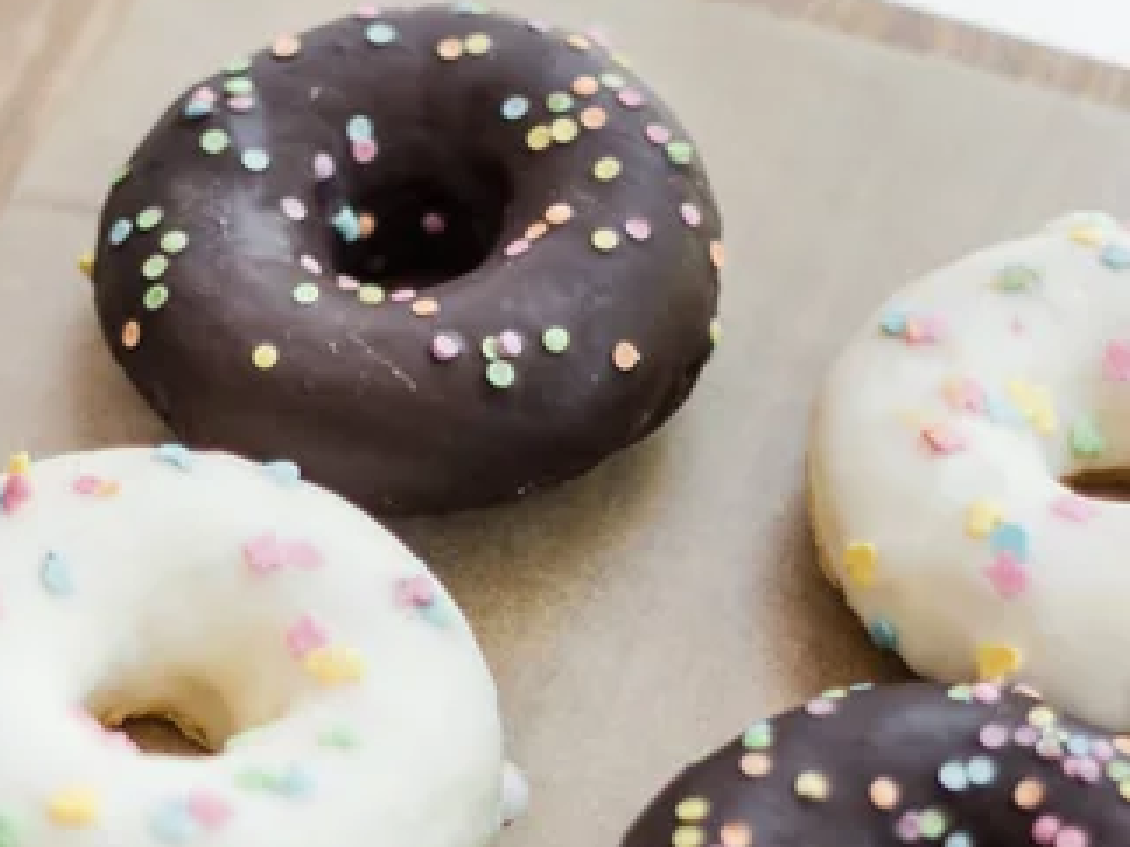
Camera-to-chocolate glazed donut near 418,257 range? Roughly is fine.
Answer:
approximately 54 centimeters
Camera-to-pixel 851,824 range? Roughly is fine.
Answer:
approximately 47 centimeters
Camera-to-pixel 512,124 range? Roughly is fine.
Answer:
approximately 52 centimeters
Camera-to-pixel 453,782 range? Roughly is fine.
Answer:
approximately 47 centimeters
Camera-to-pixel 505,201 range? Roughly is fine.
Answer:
approximately 53 centimeters
